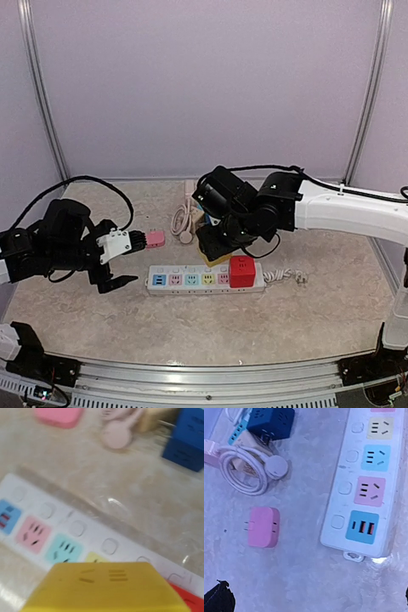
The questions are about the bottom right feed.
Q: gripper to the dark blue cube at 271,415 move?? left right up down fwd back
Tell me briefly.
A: Approximately 0.073 m left, 0.057 m up and 0.280 m forward.
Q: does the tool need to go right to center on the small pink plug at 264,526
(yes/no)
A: no
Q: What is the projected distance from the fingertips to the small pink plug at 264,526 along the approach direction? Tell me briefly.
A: Approx. 0.200 m.
